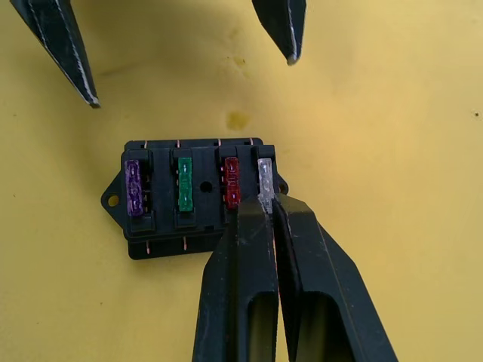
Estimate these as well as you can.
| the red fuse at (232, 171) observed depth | 13 centimeters |
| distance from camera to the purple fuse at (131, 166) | 12 centimeters |
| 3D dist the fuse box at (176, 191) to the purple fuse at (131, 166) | 2 centimeters |
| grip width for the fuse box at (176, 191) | 5 centimeters |
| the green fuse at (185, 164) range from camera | 13 centimeters |
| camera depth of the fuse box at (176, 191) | 13 centimeters |
